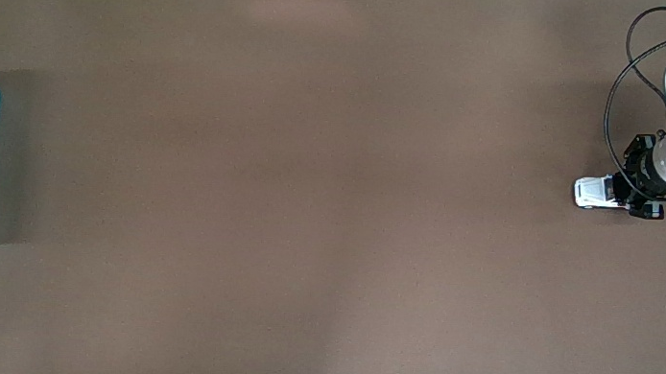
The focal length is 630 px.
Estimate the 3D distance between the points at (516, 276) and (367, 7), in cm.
57.3
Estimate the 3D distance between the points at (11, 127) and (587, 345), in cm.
106.3
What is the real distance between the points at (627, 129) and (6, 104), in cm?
113.6
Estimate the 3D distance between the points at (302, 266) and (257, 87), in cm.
34.5
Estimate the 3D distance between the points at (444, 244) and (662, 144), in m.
0.361
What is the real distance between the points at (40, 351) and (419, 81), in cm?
80.6
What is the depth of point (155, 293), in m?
1.041
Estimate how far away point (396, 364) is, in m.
1.005
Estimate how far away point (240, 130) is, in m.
1.137
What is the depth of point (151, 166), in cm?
111.4
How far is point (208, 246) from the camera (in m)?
1.066
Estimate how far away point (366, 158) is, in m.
1.118
